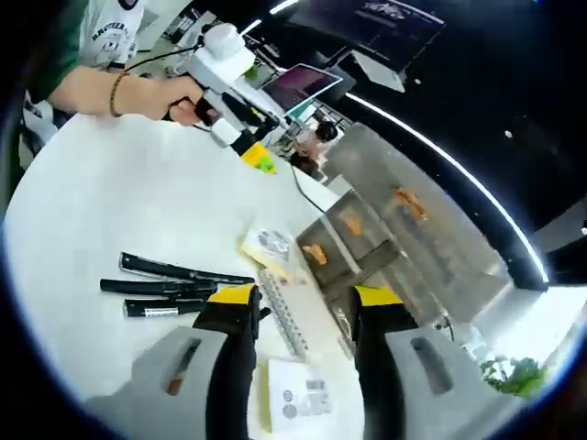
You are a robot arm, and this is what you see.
### In this picture, how far from the camera is the point at (193, 55)? I need it in cm.
The depth is 14.2 centimeters.

### The point at (429, 122) is how far from the point at (390, 157)? I need it in cm.
About 397.1 centimeters, straight-line.

### Distance from camera: which is greater, the point at (185, 262) or the point at (278, 86)?
The point at (278, 86) is farther.

